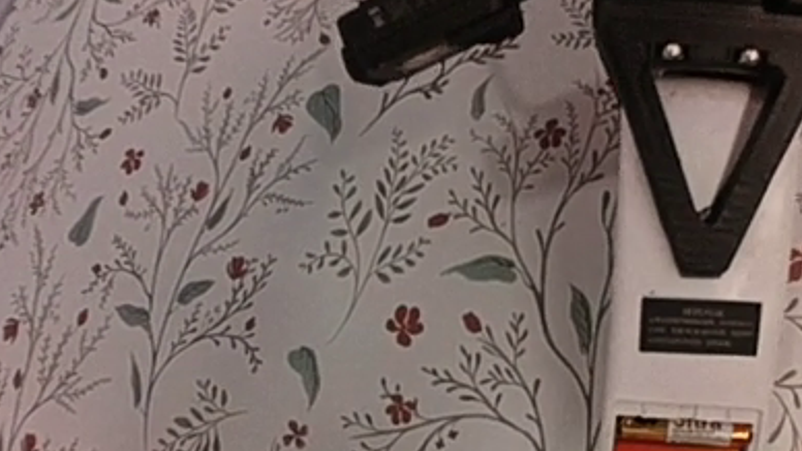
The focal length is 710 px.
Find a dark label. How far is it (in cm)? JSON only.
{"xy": [676, 325], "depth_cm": 20.6}
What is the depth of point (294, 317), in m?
0.312
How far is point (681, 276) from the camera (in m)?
0.202
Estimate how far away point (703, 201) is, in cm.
19.4
